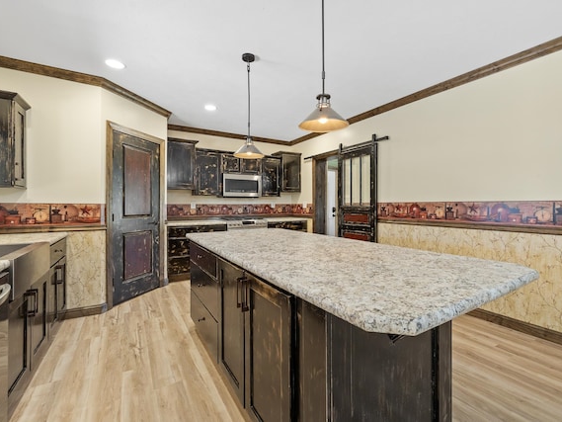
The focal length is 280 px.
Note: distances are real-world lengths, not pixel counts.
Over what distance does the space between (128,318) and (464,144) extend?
3.89 meters

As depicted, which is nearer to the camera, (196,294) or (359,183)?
(196,294)

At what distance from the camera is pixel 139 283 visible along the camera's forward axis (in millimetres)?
3453

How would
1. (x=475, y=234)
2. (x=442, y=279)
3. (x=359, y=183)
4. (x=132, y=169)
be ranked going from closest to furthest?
(x=442, y=279)
(x=475, y=234)
(x=132, y=169)
(x=359, y=183)

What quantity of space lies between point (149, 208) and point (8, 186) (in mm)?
1420

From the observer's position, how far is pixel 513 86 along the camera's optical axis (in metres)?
2.48

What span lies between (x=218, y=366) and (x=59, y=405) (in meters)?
0.89

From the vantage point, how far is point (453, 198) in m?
2.95

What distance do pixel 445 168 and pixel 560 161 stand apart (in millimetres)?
941

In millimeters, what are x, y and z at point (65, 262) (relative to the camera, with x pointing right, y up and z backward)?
(-2085, -498, -2717)

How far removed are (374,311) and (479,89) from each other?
307 cm

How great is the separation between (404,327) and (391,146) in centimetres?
344

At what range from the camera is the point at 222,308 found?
1.69 meters

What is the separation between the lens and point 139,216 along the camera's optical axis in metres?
3.46

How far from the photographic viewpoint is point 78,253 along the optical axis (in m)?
2.86

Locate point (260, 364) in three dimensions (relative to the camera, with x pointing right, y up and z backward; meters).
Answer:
(-0.09, -0.69, -1.25)

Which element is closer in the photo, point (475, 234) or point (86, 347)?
point (86, 347)

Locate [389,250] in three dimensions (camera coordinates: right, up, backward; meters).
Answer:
(0.62, -0.22, -1.56)

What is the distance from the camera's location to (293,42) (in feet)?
7.43

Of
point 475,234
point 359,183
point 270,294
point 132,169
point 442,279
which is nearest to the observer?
point 442,279

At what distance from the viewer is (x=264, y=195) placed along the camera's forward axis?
17.7ft

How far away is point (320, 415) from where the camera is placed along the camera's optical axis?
34.8 inches

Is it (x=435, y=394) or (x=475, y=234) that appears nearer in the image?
(x=435, y=394)
